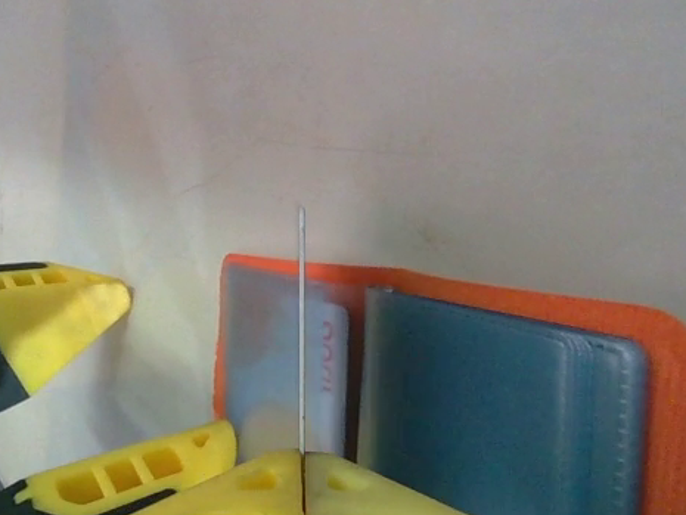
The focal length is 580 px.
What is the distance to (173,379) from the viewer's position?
0.226 m

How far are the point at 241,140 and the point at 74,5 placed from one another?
17.5 cm

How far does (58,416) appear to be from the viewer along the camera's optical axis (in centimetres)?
32.8

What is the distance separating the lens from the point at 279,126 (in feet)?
0.581

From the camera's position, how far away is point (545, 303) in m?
0.117

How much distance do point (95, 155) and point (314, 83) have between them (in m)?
0.161

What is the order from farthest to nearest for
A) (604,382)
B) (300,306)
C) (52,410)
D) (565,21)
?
1. (52,410)
2. (300,306)
3. (565,21)
4. (604,382)

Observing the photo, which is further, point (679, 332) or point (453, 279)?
point (453, 279)

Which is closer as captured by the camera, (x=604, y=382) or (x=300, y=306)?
(x=604, y=382)

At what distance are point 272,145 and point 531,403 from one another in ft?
0.369

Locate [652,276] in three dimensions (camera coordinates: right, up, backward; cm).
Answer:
(5.4, -0.3, -10.5)

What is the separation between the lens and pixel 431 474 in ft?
0.389

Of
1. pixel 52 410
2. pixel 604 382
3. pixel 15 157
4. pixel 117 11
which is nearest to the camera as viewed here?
pixel 604 382

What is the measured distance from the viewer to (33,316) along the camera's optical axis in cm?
22.6

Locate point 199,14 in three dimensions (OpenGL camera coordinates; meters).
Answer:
(-0.052, 0.088, -0.207)

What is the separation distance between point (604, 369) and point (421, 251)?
55 mm

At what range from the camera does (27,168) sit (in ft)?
1.181

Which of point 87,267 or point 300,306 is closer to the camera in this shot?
point 300,306

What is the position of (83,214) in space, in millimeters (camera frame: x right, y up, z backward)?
(-134, 22, -289)

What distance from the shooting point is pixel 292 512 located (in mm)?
70

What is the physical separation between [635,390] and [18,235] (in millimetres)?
392

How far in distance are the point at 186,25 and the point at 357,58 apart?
9.3cm

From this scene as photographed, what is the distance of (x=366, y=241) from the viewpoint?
152mm
